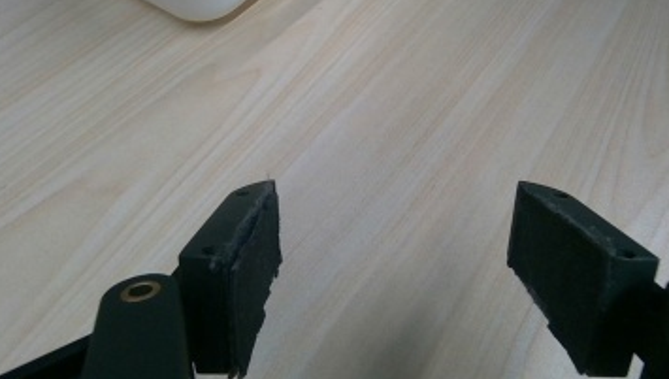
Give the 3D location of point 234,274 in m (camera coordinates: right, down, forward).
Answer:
(-0.017, 0.015, 0.072)

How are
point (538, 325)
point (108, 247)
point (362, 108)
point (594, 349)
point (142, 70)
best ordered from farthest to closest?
point (142, 70) > point (362, 108) > point (108, 247) > point (538, 325) > point (594, 349)

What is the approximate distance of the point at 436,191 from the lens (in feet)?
0.527

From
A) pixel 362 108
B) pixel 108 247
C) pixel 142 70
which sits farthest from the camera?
pixel 142 70

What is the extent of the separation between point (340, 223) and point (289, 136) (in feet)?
0.155

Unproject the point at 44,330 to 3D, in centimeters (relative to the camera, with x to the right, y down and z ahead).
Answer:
(-10.0, 4.9, 14.7)

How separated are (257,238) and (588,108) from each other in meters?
0.163

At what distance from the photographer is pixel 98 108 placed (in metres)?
0.196

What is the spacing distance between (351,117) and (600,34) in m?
0.134

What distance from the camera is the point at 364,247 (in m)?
0.152

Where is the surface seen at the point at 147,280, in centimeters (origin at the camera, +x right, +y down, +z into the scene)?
(-3.2, 1.6, 7.3)

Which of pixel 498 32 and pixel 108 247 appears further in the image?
pixel 498 32

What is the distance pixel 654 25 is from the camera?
19.6 cm

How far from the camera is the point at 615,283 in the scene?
6.5 centimetres

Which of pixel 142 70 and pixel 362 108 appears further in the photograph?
pixel 142 70

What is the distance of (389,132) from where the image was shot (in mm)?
176

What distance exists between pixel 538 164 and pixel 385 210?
66 mm

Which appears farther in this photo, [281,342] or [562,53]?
[562,53]

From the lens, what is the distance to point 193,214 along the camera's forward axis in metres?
0.165

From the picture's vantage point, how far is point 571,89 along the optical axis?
18.0 cm

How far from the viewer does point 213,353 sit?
73mm

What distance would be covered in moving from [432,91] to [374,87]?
2.7cm

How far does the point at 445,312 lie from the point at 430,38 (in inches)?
5.30
